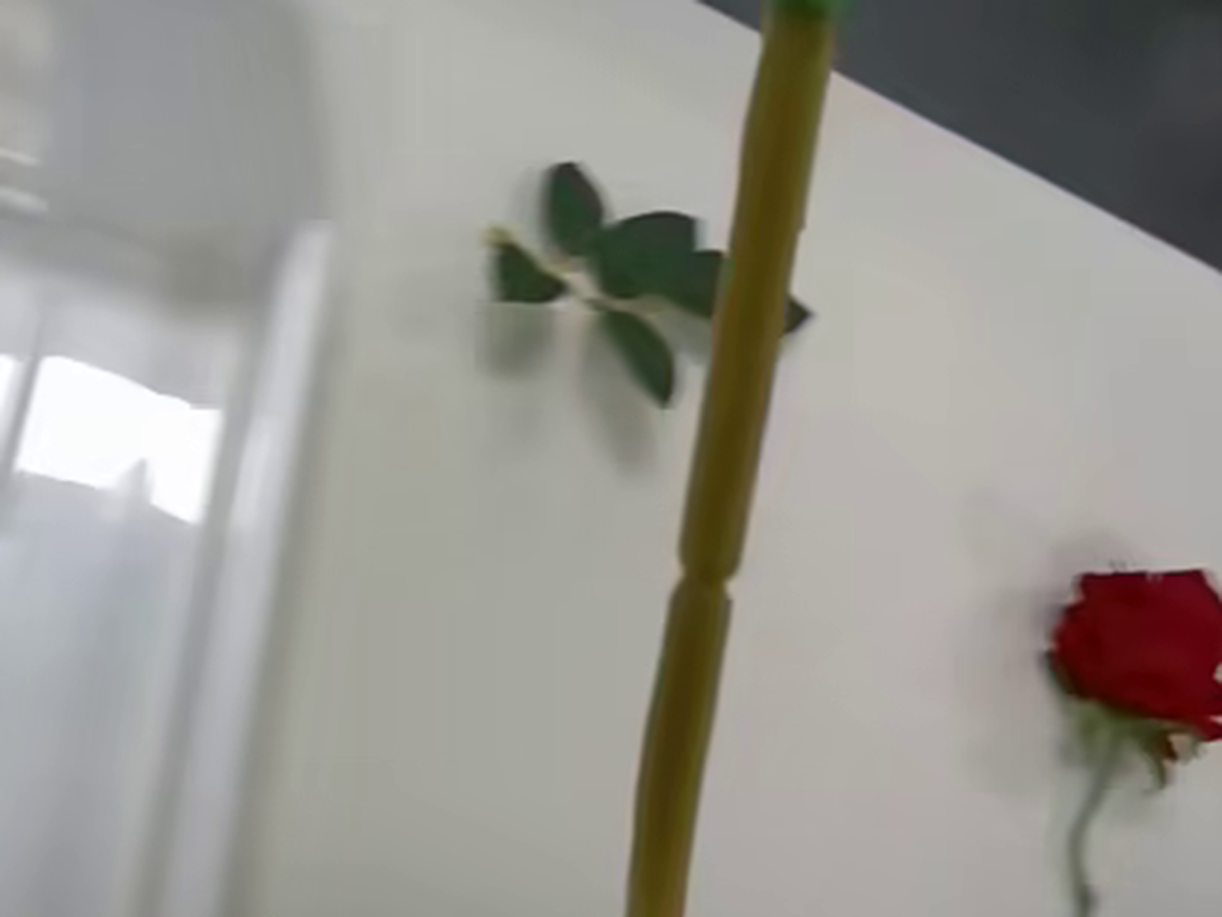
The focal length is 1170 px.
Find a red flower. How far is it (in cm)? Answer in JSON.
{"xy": [1164, 648], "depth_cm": 48.0}
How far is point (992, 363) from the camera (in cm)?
54.8
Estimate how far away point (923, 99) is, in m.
1.797
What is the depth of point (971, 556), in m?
0.511
